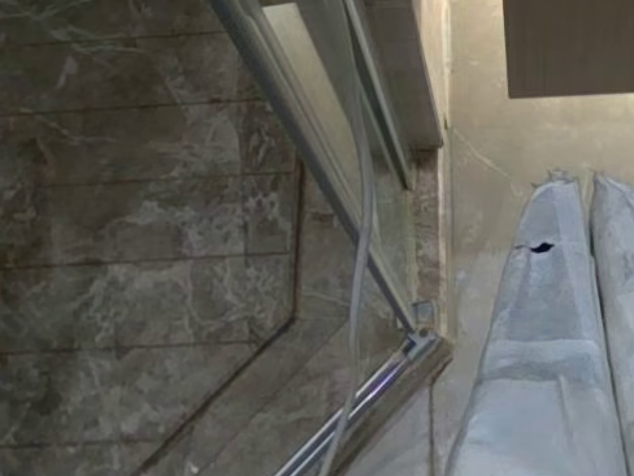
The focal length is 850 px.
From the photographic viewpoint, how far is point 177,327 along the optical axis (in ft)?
2.461

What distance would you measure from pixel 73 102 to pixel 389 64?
36.4cm

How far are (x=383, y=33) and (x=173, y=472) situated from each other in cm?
37.9

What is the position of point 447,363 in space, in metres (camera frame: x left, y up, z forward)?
(-0.109, -0.109, 0.717)

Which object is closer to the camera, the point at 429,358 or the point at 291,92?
the point at 291,92

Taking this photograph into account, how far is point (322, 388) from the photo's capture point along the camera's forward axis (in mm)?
695

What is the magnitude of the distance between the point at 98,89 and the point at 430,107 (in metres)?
0.340

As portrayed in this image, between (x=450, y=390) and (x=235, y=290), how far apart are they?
7.95 inches

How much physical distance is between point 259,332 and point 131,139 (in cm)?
22.7

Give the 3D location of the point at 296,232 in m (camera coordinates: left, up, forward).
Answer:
(0.017, 0.003, 0.773)

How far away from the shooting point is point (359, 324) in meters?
0.704

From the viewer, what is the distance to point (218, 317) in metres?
0.747

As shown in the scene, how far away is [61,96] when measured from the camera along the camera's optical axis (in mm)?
864

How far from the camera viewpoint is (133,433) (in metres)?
0.720

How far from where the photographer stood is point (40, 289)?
0.788m

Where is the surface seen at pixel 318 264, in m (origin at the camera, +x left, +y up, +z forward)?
(-0.002, -0.025, 0.761)

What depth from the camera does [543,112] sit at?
0.783 metres

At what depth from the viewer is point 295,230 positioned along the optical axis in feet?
2.541

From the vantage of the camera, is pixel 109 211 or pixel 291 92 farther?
pixel 109 211

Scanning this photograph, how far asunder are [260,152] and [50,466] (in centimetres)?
31.1
